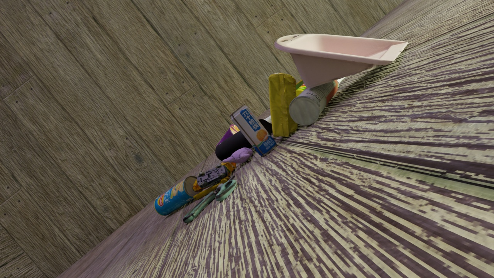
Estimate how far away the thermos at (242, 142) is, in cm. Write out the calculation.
Edge pixels: (214, 151), (272, 125)
True size across the line of sight ≈ 20.1 cm
Size in pixels = √((272 - 214)² + (151 - 125)²) = 64 px
Focal length ≈ 350 px
Distance from the camera = focal length · true size / size in pixels = 350 · 20.1 / 64 = 109.9 cm
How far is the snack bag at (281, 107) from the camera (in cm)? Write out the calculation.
Edge pixels: (281, 72), (283, 136)
True size across the line of sight ≈ 17.4 cm
Size in pixels = √((283 - 281)² + (136 - 72)²) = 64 px
Distance from the camera = focal length · true size / size in pixels = 350 · 17.4 / 64 = 95.2 cm
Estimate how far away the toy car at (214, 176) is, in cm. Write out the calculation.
Edge pixels: (197, 183), (228, 170)
True size across the line of sight ≈ 9.3 cm
Size in pixels = √((228 - 197)² + (183 - 170)²) = 34 px
Distance from the camera = focal length · true size / size in pixels = 350 · 9.3 / 34 = 95.7 cm
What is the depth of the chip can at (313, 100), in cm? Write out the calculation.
Edge pixels: (334, 80), (302, 126)
True size across the line of sight ≈ 13.8 cm
Size in pixels = √((334 - 302)² + (126 - 80)²) = 56 px
Distance from the camera = focal length · true size / size in pixels = 350 · 13.8 / 56 = 86.2 cm
